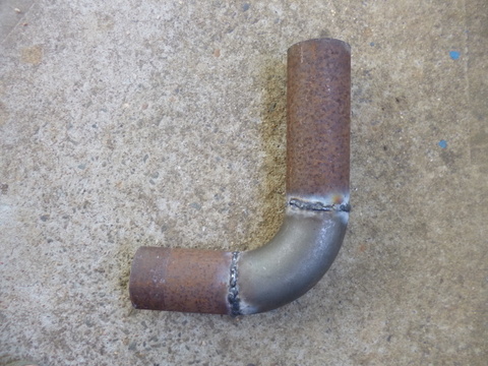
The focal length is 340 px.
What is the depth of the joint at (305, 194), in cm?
33.2
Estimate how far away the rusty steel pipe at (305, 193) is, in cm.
33.2
